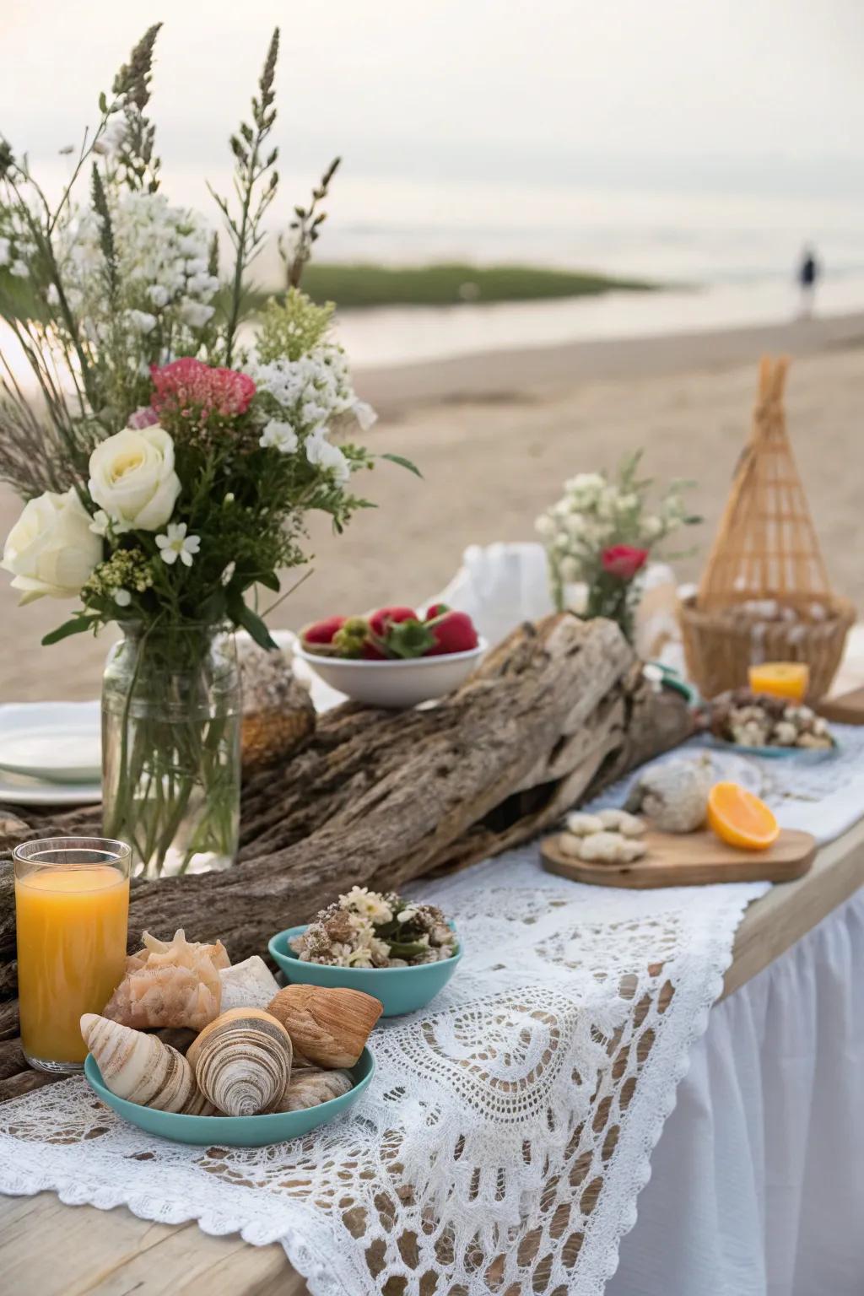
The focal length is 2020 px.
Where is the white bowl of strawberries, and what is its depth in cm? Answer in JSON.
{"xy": [392, 653], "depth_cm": 168.0}
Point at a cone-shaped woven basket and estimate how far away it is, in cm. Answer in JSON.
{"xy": [766, 569], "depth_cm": 212.7}
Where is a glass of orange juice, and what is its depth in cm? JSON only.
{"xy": [69, 941], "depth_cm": 119.7}
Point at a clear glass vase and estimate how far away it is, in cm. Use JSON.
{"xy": [172, 748], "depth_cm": 137.5}
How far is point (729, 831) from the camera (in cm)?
158.8
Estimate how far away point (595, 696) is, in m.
1.707
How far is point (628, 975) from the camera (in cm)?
137.3
